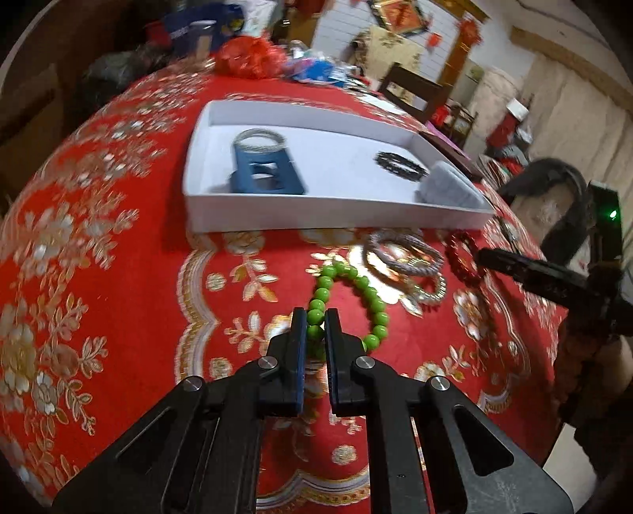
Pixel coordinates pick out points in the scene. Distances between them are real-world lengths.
Query: Please determine how far apart point x=235, y=227 and point x=319, y=91 are.
Result: Around 55.6 centimeters.
Query: Is point x=233, y=363 at less than 20 centimeters from the camera? True or false?
Result: True.
Query: What distance is point x=235, y=227 from the camera at?
Result: Around 15.9 centimeters.
Query: How much distance separates the camera from point x=171, y=186?
Result: Around 17.7 centimeters.
Query: Is point x=385, y=369 out past 3 centimeters from the camera? True or false?
Result: True.
